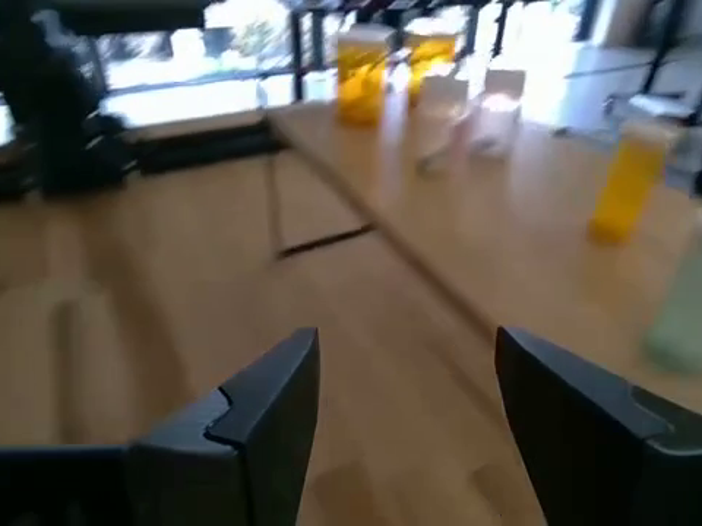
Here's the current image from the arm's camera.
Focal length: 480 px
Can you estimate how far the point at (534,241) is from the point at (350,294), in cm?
Just about 21.5 cm.
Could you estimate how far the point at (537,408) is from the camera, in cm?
Depth: 8.4 cm.
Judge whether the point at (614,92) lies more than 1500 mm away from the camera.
yes
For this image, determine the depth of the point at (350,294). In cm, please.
Its depth is about 43.5 cm.
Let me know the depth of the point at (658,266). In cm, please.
Depth: 22.9 cm.
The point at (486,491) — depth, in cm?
28.8 cm or so.
